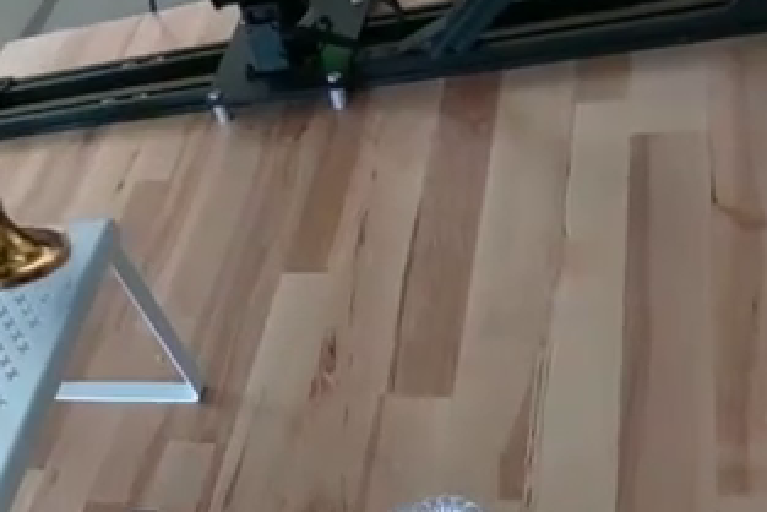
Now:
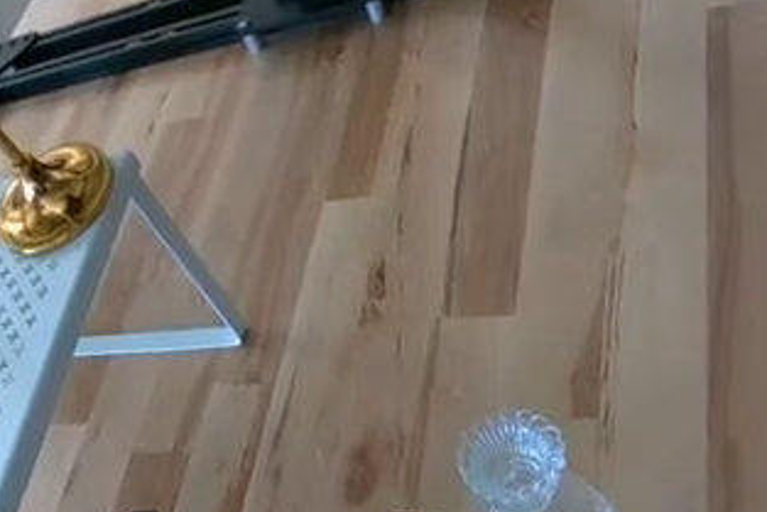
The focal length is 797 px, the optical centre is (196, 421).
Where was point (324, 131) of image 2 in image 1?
[286, 205]
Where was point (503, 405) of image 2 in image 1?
[439, 485]
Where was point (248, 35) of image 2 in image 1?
[218, 106]
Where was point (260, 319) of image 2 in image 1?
[218, 379]
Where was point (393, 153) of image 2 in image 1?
[348, 233]
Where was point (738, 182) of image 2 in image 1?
[651, 294]
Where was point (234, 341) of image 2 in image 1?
[192, 398]
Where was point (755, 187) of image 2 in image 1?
[665, 300]
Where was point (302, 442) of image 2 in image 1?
[251, 501]
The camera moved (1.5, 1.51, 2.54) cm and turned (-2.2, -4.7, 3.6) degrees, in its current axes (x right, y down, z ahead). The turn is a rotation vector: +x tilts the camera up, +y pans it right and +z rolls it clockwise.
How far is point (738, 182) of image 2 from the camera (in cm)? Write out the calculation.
Same point in image 1: (651, 294)
Lens distortion: too large to triangulate
Depth by eye ≈ 40.6 cm
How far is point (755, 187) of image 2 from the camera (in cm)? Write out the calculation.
Same point in image 1: (665, 300)
Lens distortion: too large to triangulate
Depth by eye ≈ 40.1 cm
